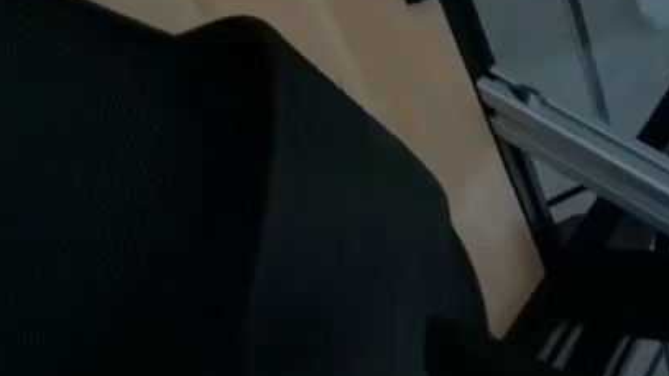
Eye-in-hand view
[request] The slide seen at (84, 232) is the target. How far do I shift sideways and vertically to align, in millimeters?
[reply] 55 mm left / 19 mm up.
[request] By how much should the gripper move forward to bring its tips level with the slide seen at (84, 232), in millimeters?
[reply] 16 mm.
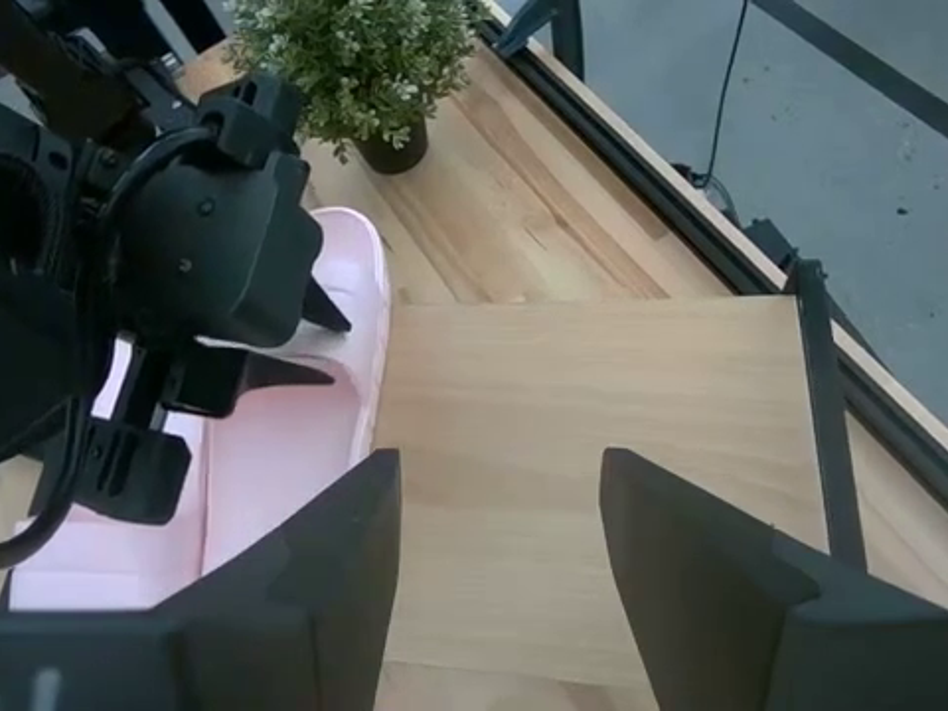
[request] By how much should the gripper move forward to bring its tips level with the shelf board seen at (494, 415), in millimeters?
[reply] 224 mm.
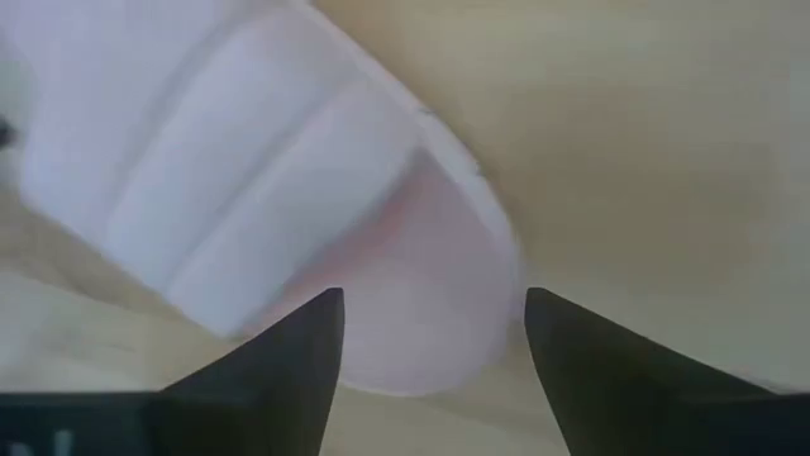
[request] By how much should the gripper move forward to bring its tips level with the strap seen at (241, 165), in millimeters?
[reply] 15 mm.
